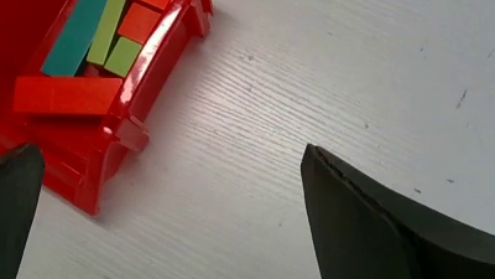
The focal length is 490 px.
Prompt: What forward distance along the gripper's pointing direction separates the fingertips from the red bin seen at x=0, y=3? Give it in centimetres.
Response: 15.6

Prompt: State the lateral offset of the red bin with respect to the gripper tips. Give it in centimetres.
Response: 11.4 to the left

